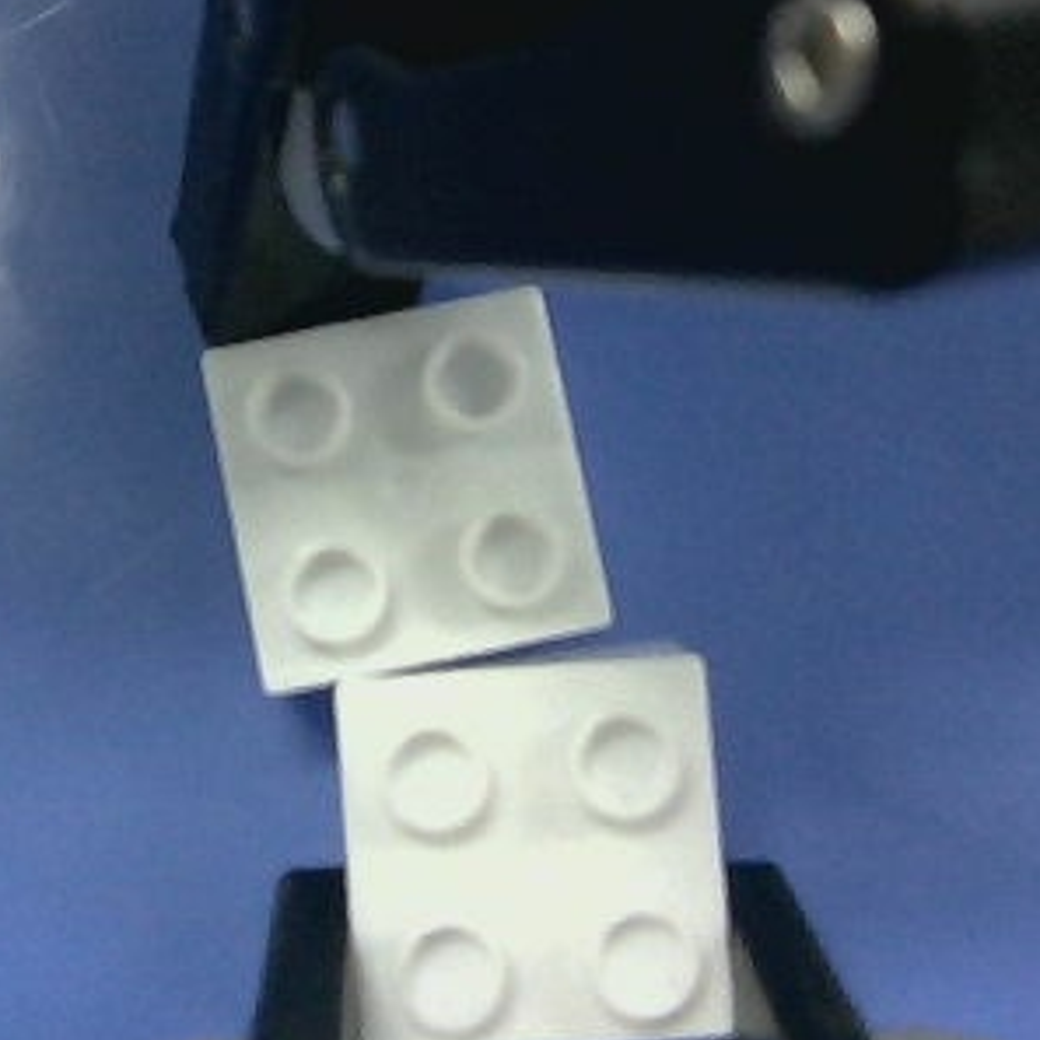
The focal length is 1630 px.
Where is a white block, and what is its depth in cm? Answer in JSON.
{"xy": [407, 498], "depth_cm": 14.5}
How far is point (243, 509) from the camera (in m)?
0.146
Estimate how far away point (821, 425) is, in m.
0.166
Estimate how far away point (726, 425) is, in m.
0.166
